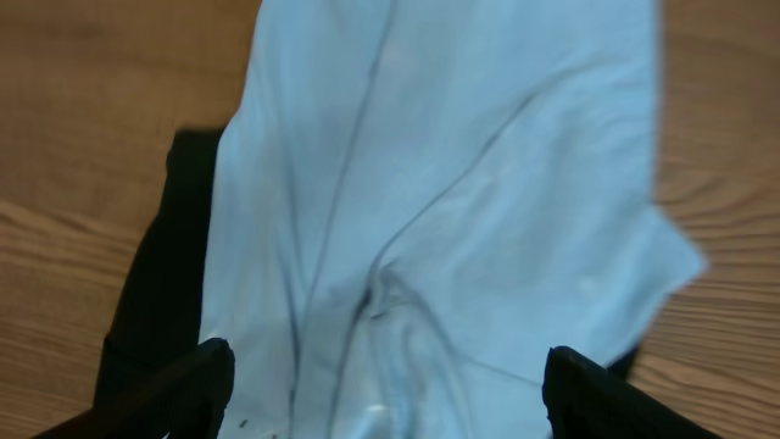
Moving straight along its axis, the tool tip reaches the level of the cloth at [443, 237] after 12.7 centimetres.
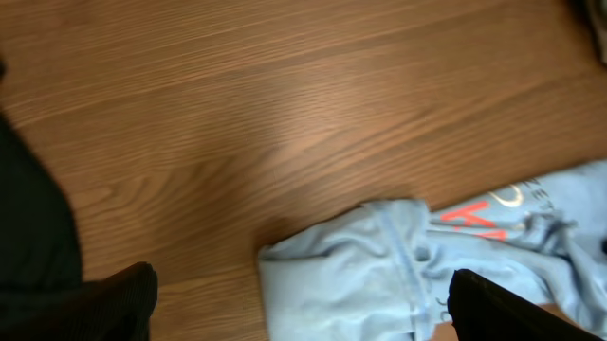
Moving straight along its axis, the tool tip reaches the level of the gray garment at [357, 275] after 16.8 centimetres.
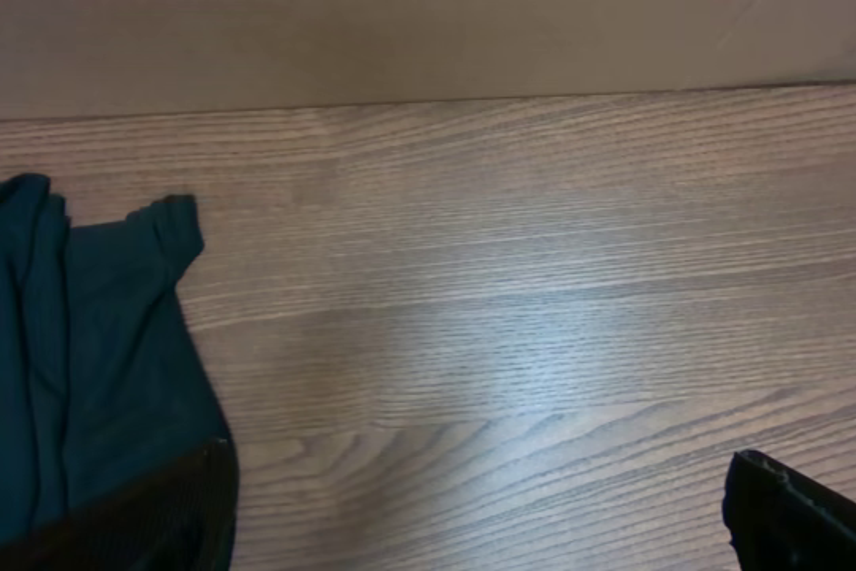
Moving straight along its axis, the tool tip reaches the level of the cloth at [95, 403] after 20.2 centimetres.
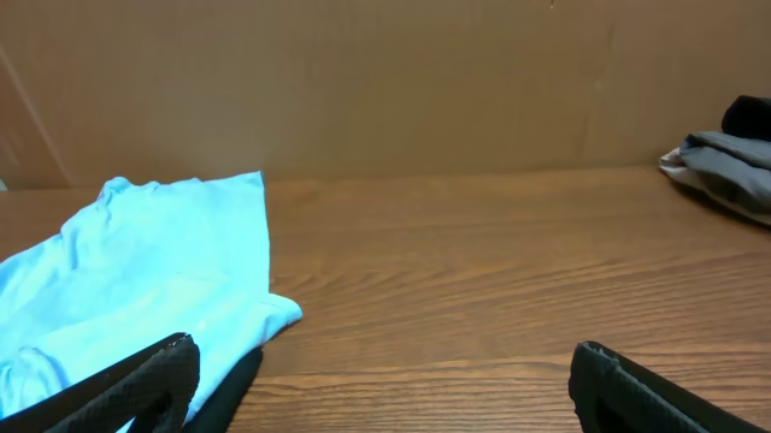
Moving straight along its axis, the tool tip reaches the level of the cloth at [148, 272] after 25.4 centimetres.
